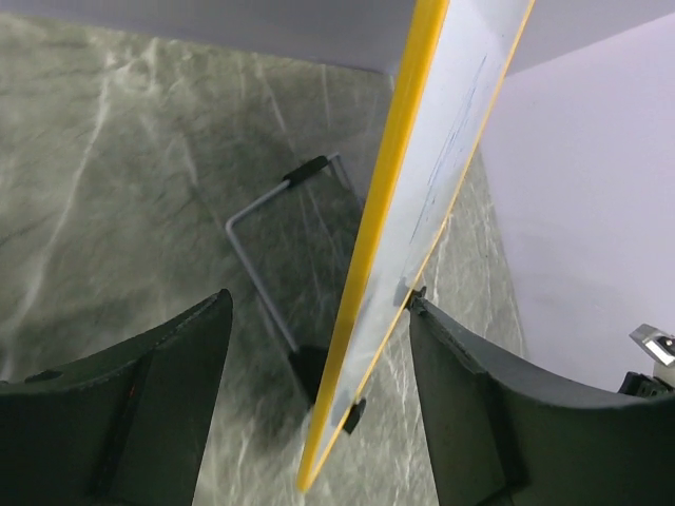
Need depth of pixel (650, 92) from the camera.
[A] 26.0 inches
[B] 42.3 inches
A

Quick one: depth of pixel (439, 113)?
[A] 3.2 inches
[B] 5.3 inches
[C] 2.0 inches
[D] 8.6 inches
B

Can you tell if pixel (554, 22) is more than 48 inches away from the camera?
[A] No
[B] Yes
A

